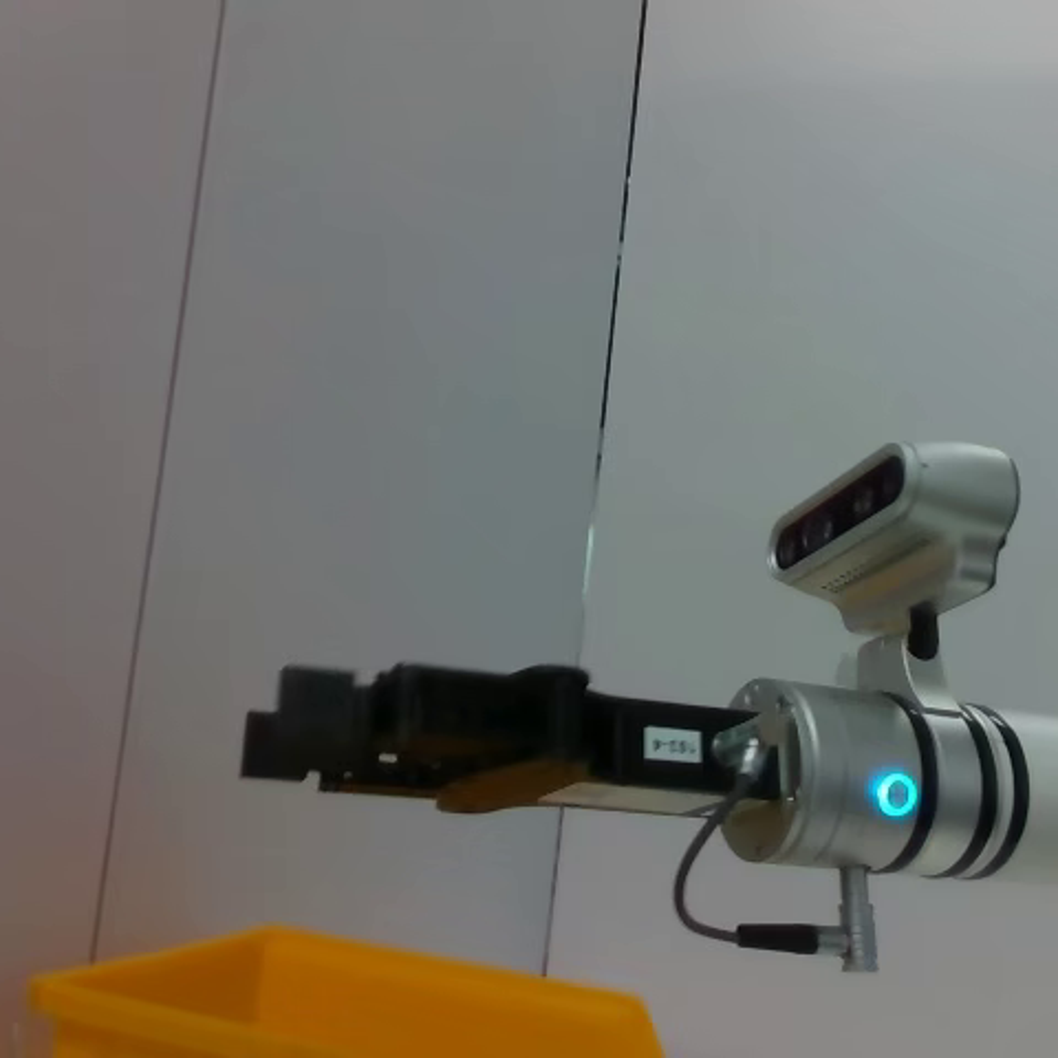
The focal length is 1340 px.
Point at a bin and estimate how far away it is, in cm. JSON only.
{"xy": [263, 992], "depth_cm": 60.2}
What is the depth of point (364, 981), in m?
0.584
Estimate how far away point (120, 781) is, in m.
0.577
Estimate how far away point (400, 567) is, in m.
0.756
